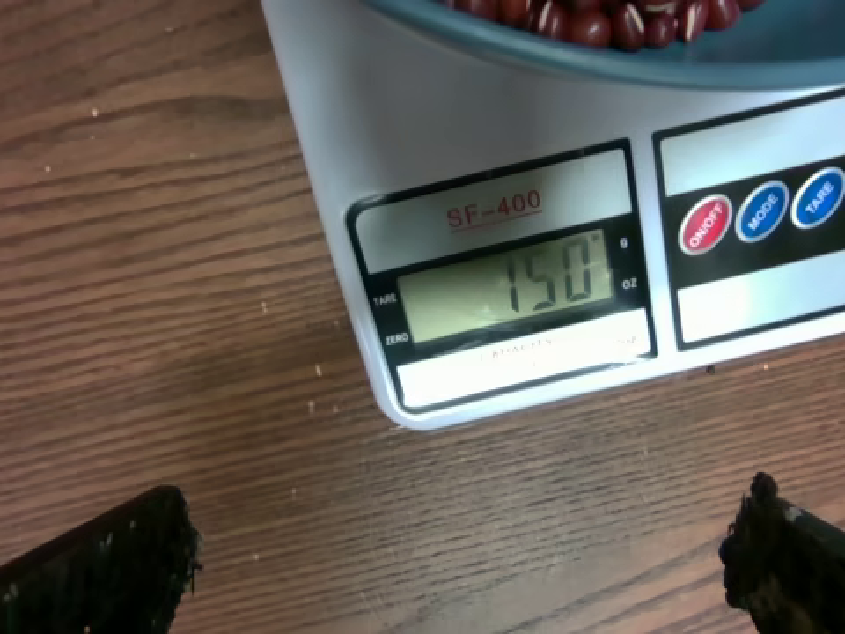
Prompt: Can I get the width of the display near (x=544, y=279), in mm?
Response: About 17mm.

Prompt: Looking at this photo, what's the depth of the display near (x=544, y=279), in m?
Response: Around 0.142m.

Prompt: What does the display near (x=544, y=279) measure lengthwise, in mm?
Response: I'd put the display near (x=544, y=279) at 52mm.

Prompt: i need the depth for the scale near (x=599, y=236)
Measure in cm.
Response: Looks like 13.9cm.

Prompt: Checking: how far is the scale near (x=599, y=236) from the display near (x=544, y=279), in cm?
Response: Approximately 1.7cm.

